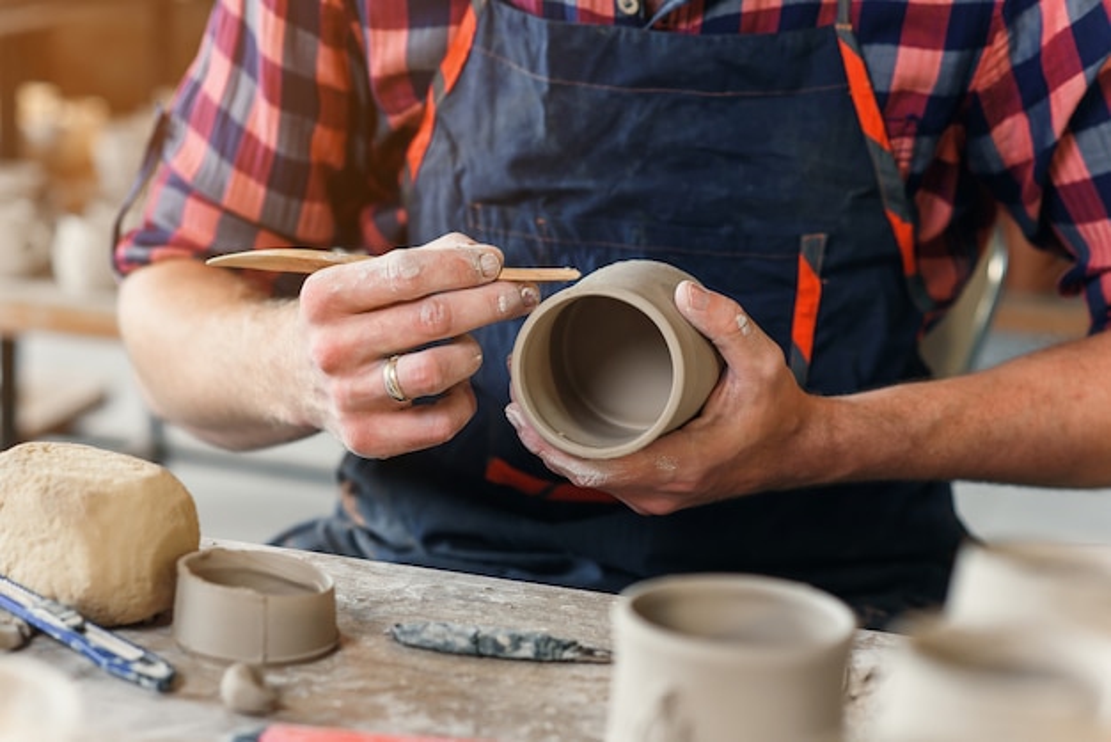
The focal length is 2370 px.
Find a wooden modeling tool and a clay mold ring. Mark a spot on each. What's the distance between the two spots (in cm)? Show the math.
Wooden modeling tool: pixel (341, 258), depth ≈ 104.9 cm
Clay mold ring: pixel (254, 607), depth ≈ 96.8 cm
Difference across the image ≈ 14.9 cm
Depth difference = 104.9 - 96.8 = 8.1 cm
Distance = sqrt(difference across the image^2 + depth difference^2) = sqrt(14.9^2 + 8.1^2) = 17.0 cm
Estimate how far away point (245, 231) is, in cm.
133.1
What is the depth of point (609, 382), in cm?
112.4
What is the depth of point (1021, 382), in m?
1.263
